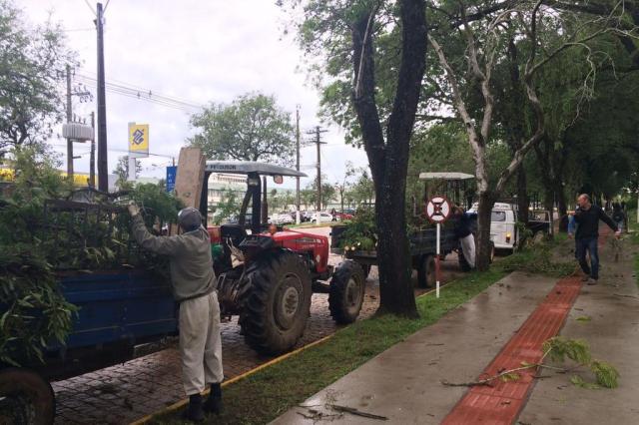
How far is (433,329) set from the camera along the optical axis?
289 inches

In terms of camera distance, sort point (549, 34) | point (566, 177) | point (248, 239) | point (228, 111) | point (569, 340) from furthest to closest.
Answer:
point (228, 111) > point (566, 177) > point (549, 34) > point (248, 239) > point (569, 340)

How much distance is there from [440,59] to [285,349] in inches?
336

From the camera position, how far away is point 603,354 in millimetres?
5969

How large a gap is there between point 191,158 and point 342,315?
11.2 ft

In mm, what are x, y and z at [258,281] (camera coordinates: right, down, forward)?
(-700, 791, 6109)

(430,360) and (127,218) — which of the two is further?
(430,360)

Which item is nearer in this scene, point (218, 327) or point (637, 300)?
point (218, 327)

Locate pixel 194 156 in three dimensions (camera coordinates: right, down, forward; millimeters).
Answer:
(-1391, -626, 5945)

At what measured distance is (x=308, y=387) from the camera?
505 centimetres

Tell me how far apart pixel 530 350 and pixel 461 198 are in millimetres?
15219

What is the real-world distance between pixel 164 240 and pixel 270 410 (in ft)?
5.51

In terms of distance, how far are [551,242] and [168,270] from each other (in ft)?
59.1

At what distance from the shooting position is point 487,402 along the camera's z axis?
15.0 ft

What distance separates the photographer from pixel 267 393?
4.93 metres

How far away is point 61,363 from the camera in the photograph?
4.19m

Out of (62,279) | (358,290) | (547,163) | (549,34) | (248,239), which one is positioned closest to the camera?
(62,279)

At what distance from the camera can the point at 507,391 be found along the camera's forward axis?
190 inches

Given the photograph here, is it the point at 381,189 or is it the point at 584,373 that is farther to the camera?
the point at 381,189

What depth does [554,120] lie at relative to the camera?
13484 millimetres

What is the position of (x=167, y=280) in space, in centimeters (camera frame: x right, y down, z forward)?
(-135, 61, 475)

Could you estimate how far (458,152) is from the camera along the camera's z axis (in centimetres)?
3856

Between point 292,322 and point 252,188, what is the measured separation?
1.91 m
